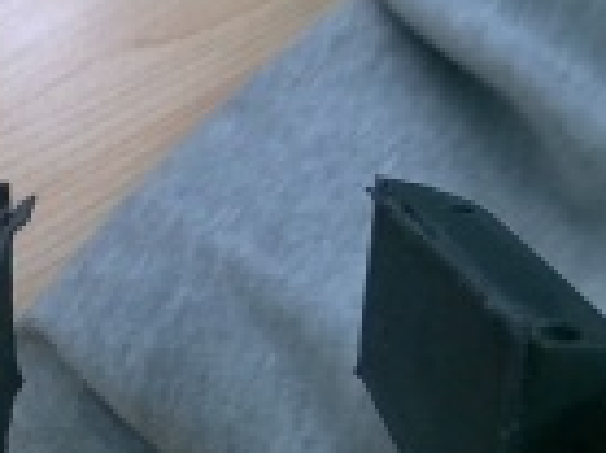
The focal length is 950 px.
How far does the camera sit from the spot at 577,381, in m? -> Approximately 0.076 meters
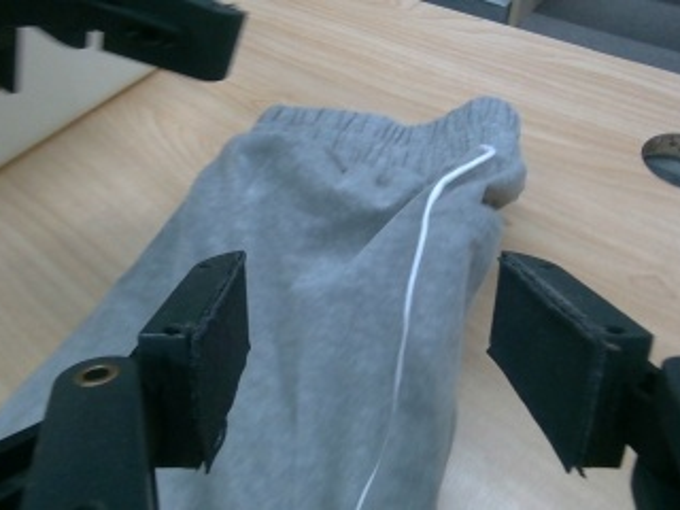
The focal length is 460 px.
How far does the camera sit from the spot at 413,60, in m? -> Approximately 0.355 meters
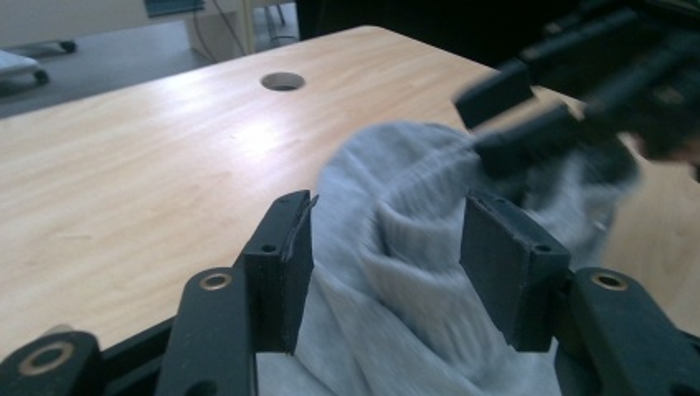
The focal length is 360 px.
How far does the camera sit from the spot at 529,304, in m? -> Approximately 0.068 meters
